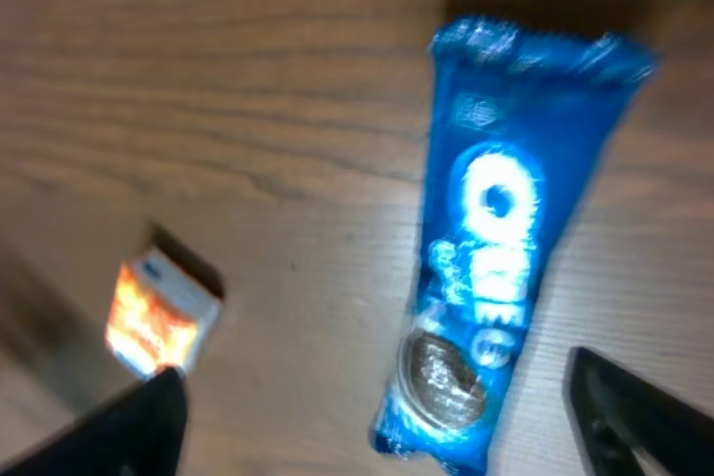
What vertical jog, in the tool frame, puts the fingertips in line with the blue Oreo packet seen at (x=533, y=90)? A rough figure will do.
Move 6 cm up.
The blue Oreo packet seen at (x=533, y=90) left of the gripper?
No
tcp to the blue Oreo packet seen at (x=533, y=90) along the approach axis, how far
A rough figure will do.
6 cm in the pointing direction.
